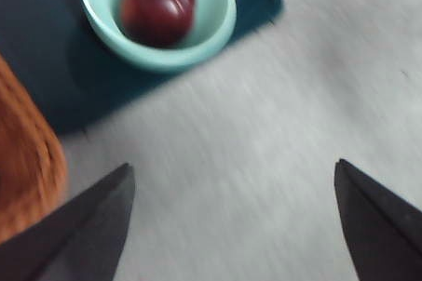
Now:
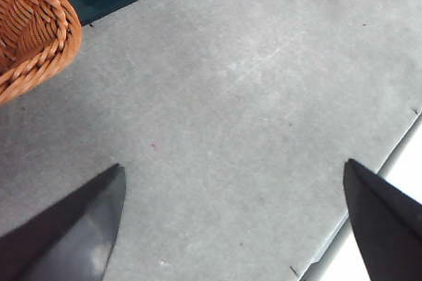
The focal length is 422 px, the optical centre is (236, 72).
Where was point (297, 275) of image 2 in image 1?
out of view
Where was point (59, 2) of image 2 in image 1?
[41, 135]
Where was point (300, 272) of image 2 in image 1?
out of view
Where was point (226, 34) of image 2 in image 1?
[232, 137]
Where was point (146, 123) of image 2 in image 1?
[135, 253]
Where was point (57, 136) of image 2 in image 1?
hidden
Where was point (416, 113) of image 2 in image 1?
out of view
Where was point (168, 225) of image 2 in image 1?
out of view
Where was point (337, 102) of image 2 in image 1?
hidden
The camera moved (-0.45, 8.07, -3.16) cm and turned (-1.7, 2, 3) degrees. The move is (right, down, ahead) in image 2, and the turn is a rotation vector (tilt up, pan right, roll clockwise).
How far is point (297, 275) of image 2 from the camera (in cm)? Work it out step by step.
Match in image 1: out of view, so can't triangulate
Estimated depth ≈ 32.0 cm
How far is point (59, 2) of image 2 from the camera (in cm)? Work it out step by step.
Match in image 1: (41, 135)
Lens distortion: small
With the camera's turn undone = (41, 135) rotated by (1.7, -2, -3) degrees = (27, 134)
Parallax in y = 134 - 2 = 132 px
Pixels from centre = 134 - 72 = 62 px
Depth = (focal length × move down - pixels from centre × move ahead) / parallax = (422 × 8.07 - 62 × (-3.16)) / 132 = (3405.54 - (-195.92)) / 132 = 3601.46 / 132 = 27.3 cm
